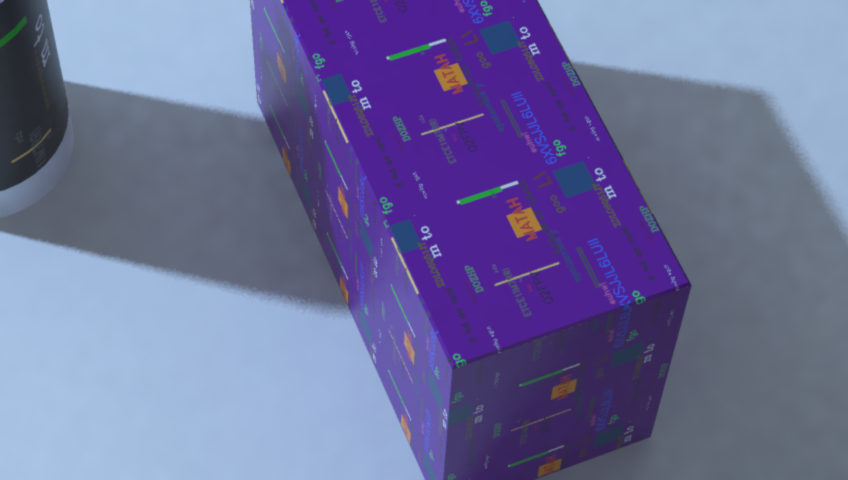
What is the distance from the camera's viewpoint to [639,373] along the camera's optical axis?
0.608 metres

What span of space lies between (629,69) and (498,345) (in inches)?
7.55

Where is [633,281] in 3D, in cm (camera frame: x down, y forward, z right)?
(1.1, 57.1, 5.6)

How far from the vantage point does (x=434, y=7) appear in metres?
0.617

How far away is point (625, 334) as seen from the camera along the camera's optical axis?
0.582m

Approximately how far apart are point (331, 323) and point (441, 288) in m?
0.108

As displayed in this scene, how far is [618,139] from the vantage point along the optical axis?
27.93 inches

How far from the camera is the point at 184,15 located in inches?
28.78

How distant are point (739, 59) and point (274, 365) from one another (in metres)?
0.195

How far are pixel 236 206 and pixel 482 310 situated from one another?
0.151 meters

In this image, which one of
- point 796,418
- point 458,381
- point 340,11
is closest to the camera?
point 458,381

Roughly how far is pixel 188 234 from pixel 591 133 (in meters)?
0.155

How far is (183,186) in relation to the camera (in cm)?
69.5

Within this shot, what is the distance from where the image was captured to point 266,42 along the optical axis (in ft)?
2.168

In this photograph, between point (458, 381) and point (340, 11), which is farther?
point (340, 11)

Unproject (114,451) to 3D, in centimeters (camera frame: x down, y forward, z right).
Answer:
(6.4, 64.6, -9.4)

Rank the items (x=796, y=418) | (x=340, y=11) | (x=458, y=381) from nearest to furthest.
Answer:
(x=458, y=381), (x=340, y=11), (x=796, y=418)

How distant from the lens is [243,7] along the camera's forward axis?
0.734 metres

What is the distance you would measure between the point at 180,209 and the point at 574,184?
0.159 metres

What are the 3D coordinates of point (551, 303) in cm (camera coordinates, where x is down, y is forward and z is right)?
(1.7, 56.7, 3.4)

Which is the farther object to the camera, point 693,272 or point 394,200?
point 693,272

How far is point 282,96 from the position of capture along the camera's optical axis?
66.4 centimetres

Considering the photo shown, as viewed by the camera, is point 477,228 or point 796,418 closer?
point 477,228
